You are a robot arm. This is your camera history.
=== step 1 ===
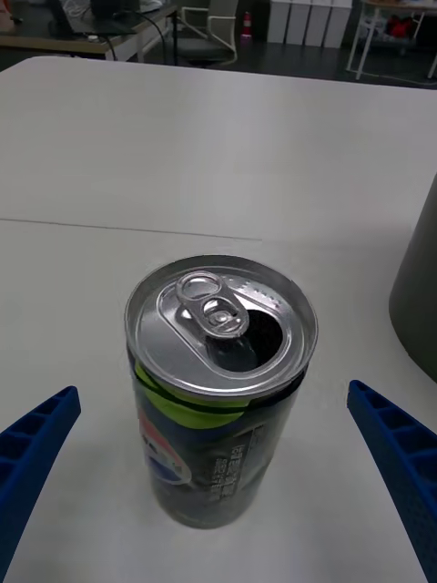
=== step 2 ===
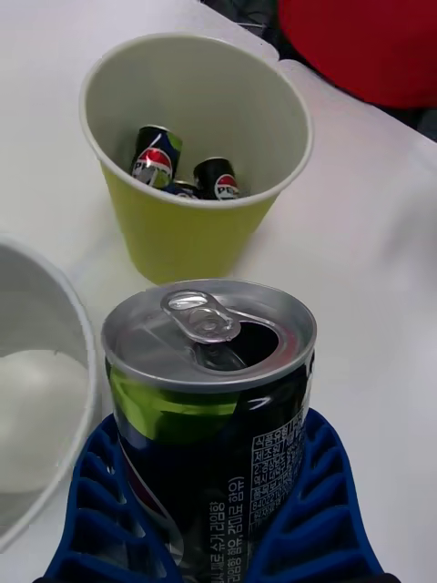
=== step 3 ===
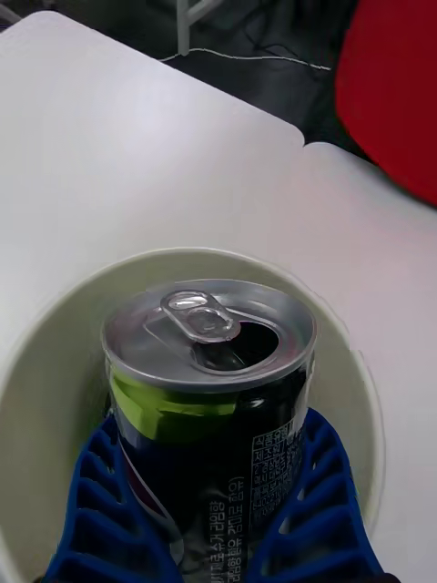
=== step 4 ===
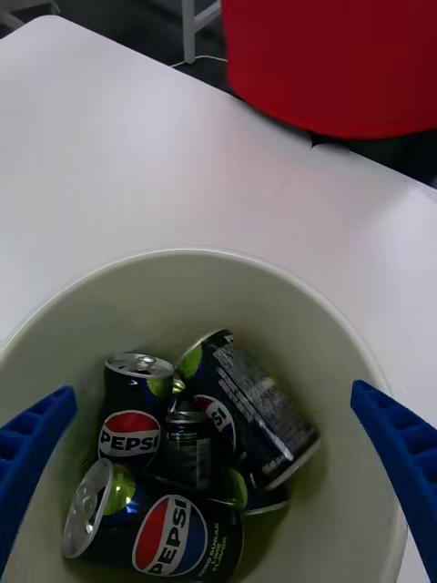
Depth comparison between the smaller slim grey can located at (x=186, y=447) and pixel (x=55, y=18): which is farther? pixel (x=55, y=18)
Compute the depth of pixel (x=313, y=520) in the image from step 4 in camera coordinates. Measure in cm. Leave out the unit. 21.3
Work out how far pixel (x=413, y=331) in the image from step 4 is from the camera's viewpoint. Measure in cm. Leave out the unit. 43.2
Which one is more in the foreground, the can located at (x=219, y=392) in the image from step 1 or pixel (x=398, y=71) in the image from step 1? can located at (x=219, y=392) in the image from step 1
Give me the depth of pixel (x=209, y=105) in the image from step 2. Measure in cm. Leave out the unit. 40.4
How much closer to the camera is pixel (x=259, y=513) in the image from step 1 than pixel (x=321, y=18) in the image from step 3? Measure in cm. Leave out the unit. 200.3
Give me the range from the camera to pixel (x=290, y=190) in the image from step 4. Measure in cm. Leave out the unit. 52.1
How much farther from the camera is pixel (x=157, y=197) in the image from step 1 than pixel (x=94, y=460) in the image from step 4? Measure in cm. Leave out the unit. 9.1
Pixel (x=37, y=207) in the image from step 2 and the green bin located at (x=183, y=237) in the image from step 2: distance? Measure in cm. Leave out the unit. 28.4
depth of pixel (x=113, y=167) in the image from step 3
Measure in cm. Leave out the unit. 53.9
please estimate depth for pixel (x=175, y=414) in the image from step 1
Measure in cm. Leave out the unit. 8.9
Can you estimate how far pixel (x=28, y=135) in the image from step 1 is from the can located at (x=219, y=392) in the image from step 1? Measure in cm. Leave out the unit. 48.6
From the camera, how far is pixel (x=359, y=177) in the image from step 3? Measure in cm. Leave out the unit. 55.2
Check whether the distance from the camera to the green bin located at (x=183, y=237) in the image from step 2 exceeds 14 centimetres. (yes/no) Yes
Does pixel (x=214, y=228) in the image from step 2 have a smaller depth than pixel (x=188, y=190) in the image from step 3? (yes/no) Yes
